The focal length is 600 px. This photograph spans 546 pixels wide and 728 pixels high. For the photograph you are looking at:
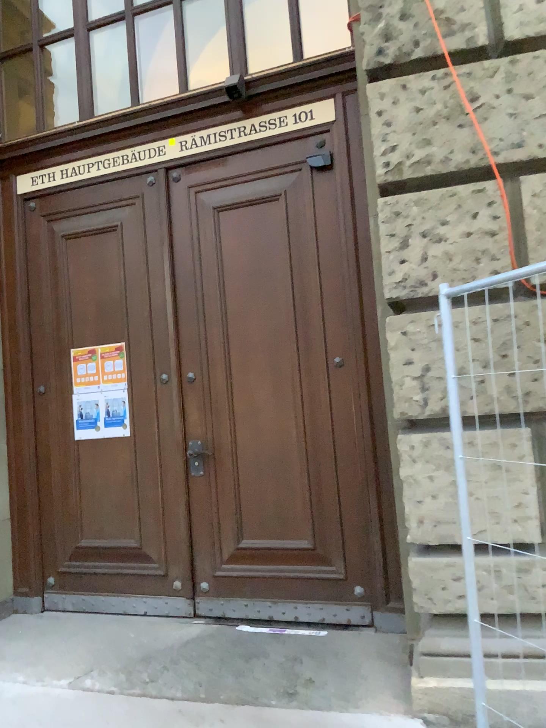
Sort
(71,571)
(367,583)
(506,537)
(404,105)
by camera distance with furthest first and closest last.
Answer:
(71,571) > (367,583) > (404,105) > (506,537)

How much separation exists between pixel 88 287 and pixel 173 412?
41.1 inches

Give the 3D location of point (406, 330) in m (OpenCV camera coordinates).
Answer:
(0.56, -0.11, 2.52)

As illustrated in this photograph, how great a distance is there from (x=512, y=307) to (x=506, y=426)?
42 centimetres

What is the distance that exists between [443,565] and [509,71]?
6.67 ft

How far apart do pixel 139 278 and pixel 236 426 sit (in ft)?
3.77

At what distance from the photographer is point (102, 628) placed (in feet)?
11.6

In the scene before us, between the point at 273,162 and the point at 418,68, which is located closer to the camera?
the point at 418,68

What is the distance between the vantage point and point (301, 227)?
3.52m

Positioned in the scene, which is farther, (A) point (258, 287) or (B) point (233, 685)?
(A) point (258, 287)

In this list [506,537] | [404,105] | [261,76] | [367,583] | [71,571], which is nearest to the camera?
[506,537]

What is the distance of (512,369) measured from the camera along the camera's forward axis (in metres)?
2.11

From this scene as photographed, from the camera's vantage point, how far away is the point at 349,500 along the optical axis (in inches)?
132

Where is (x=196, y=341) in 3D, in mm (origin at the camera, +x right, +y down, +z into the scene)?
(-466, -91, 3725)

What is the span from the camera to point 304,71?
136 inches

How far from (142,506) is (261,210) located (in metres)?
1.98

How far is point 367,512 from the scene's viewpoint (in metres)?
3.30

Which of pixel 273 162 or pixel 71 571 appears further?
pixel 71 571

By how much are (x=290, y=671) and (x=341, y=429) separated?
1.24m

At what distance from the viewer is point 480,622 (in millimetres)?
2385

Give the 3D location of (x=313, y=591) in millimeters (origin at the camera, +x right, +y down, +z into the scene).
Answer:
(232, 1331, 3416)

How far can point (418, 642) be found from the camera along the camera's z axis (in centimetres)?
246

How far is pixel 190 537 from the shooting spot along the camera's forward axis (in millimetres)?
3691
